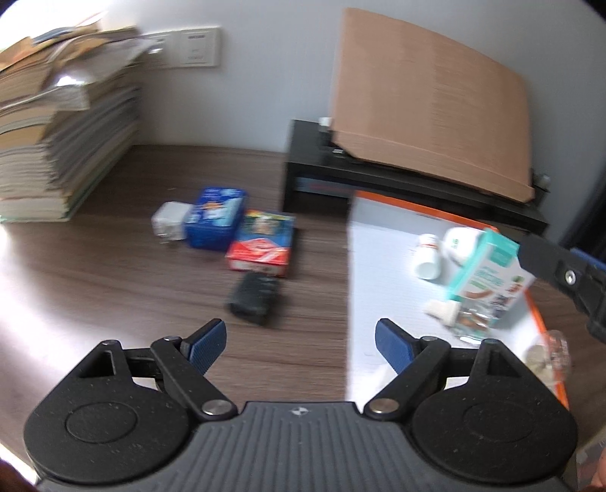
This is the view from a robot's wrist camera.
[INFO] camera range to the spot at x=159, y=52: 38 centimeters
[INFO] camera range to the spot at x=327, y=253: 34 centimeters
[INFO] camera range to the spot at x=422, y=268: 31 centimeters
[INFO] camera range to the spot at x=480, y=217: 41 centimeters
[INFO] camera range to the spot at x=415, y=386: 7 centimeters
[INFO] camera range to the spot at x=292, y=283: 30 centimeters
